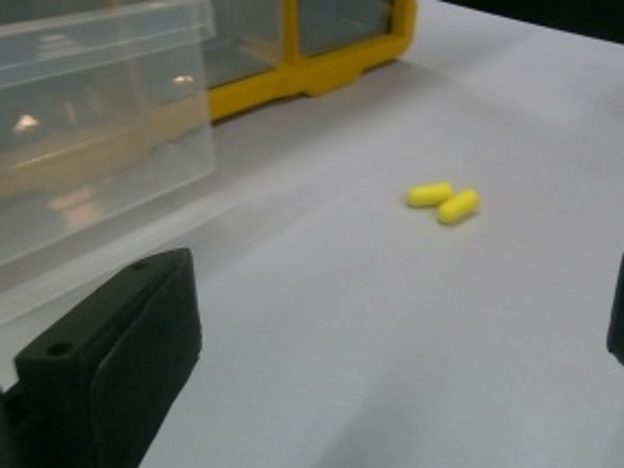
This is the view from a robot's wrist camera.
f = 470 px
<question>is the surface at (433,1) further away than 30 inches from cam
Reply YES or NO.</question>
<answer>NO.</answer>
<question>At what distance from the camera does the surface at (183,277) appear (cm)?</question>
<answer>Roughly 8.9 centimetres from the viewpoint.</answer>
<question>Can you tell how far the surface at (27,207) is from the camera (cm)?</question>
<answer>About 18.2 centimetres.</answer>
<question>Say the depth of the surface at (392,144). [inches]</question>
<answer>12.2 inches.</answer>
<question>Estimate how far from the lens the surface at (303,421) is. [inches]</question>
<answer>About 6.4 inches.</answer>
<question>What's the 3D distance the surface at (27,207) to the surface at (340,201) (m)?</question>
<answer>My estimate is 0.143 metres.</answer>
